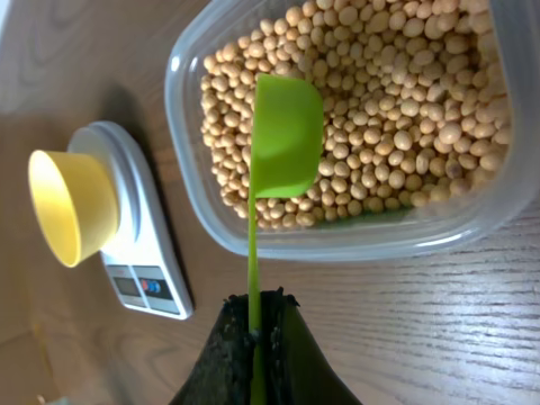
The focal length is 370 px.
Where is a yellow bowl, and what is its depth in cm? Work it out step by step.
Position in the image: (69, 180)
Edge pixels: (62, 152), (88, 256)
Size in the image = √((88 - 62)² + (256 - 152)²) = 107 px
Real size ≈ 10.0 cm
Distance from the camera = focal length · real size / size in the image = 370 · 10.0 / 107 = 34.6 cm
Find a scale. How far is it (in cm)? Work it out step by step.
Position in the image: (136, 253)
Edge pixels: (96, 121), (157, 313)
Size in the image = √((157 - 96)² + (313 - 121)²) = 201 px
Real size ≈ 21.6 cm
Distance from the camera = focal length · real size / size in the image = 370 · 21.6 / 201 = 39.8 cm
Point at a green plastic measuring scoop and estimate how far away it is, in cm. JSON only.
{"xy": [287, 135], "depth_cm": 12.9}
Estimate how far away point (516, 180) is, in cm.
9.8
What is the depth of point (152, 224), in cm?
35.1
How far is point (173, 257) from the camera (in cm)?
36.3
